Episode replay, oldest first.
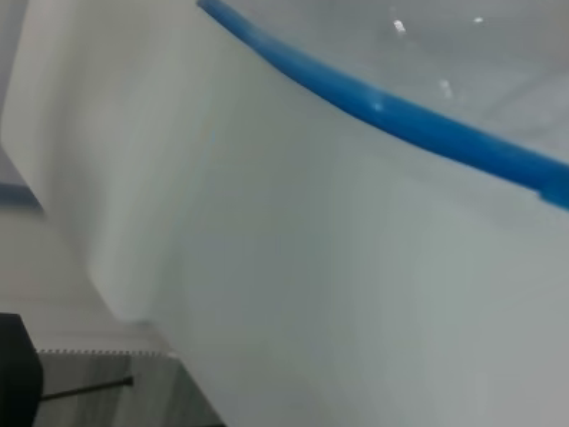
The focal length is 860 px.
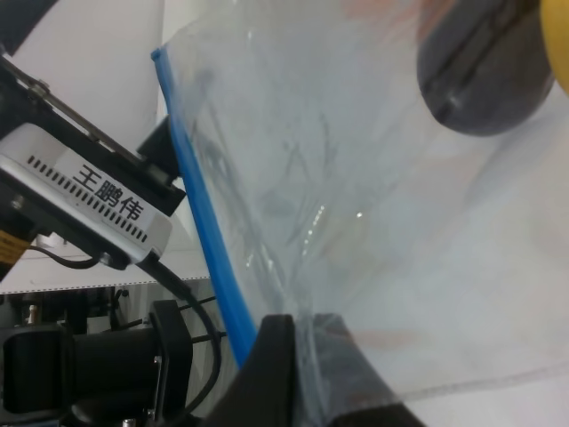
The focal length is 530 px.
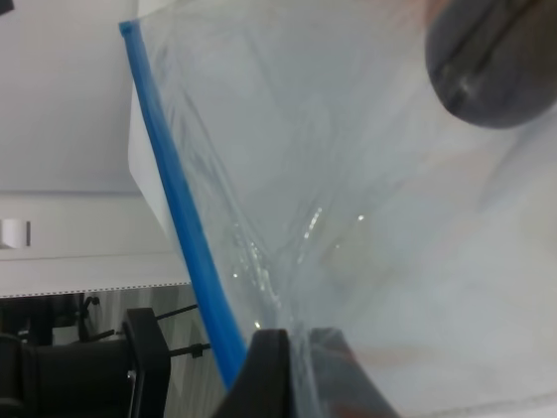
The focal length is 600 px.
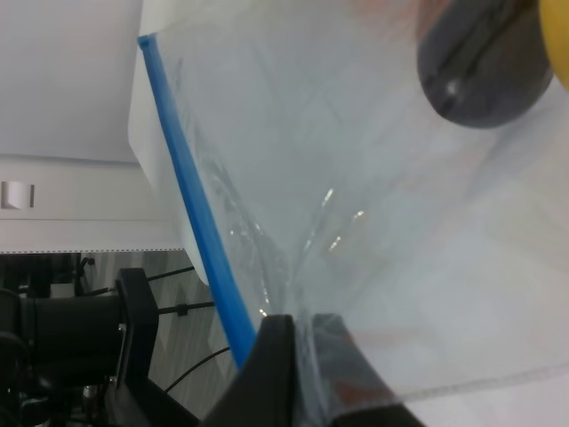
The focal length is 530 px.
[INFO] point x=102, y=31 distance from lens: 824 millimeters
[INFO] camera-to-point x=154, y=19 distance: 744 millimeters
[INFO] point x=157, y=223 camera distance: 1549 millimeters
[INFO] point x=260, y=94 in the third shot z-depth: 428 millimeters
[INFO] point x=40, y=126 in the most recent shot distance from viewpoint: 882 millimeters
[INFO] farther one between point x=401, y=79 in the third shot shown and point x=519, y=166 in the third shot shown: point x=401, y=79 in the third shot shown
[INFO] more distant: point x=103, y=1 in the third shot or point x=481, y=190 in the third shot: point x=103, y=1 in the third shot
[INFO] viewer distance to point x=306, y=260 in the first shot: 415 millimeters
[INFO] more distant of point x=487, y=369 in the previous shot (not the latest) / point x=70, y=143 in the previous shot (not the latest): point x=70, y=143 in the previous shot (not the latest)
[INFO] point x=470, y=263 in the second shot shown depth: 264 millimeters
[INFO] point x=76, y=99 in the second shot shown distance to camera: 853 millimeters
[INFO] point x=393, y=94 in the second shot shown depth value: 314 millimeters
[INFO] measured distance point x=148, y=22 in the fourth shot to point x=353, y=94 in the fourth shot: 551 millimeters
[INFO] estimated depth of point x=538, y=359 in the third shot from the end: 232 millimeters
